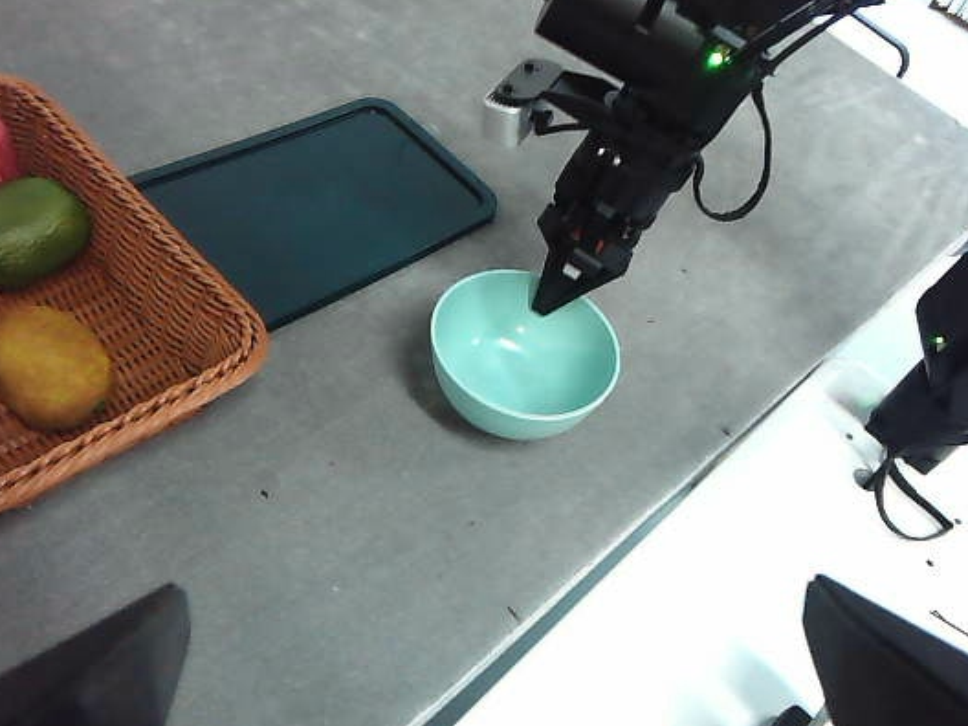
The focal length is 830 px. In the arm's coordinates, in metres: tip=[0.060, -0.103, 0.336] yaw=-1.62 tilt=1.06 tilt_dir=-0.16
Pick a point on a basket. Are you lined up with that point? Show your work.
Basket: pixel (175, 274)
Where the gripper would land if it went straight down: below the image
Gap right in the image ≈ -0.144 m
Gap up in the image ≈ 0.312 m
Image right, in the arm's axes = (cos(yaw), sin(yaw)) = (cos(-1.62), sin(-1.62)) = (-0.049, -0.999)
Image up, in the arm's axes = (-sin(yaw), cos(yaw)) = (0.999, -0.049)
Move = gap right · image right + gap up · image up = -0.144 · (-0.049, -0.999) + 0.312 · (0.999, -0.049) = (0.319, 0.129) m
Target = tip + move = (0.060, -0.103) + (0.319, 0.129) = (0.379, 0.026) m
Distance to move = √(0.319² + 0.129²) = 0.344 m
Lined up (within 0.02 m)? 0.344 ≥ 0.02, so no
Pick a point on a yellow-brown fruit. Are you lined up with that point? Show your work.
Yellow-brown fruit: pixel (48, 365)
Where the gripper would land if it went straight down: below the image
Gap right in the image ≈ -0.188 m
Gap up in the image ≈ 0.235 m
Image right, in the arm's axes = (cos(yaw), sin(yaw)) = (cos(-1.62), sin(-1.62)) = (-0.049, -0.999)
Image up, in the arm's axes = (-sin(yaw), cos(yaw)) = (0.999, -0.049)
Move = gap right · image right + gap up · image up = -0.188 · (-0.049, -0.999) + 0.235 · (0.999, -0.049) = (0.244, 0.176) m
Target = tip + move = (0.060, -0.103) + (0.244, 0.176) = (0.304, 0.073) m
Distance to move = √(0.244² + 0.176²) = 0.301 m
Lined up (within 0.02 m)? 0.301 ≥ 0.02, so no
